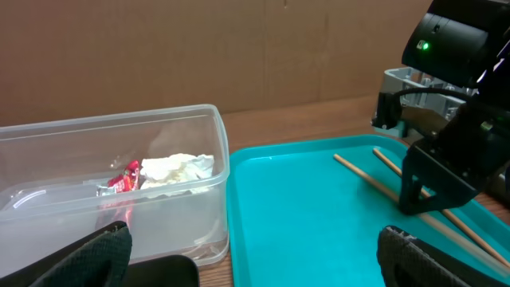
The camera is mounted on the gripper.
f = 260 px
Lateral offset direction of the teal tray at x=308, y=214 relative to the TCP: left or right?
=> right
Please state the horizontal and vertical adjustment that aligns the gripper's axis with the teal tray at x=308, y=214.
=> right by 0.067 m, then down by 0.153 m
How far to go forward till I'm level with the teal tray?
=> approx. 0.185 m
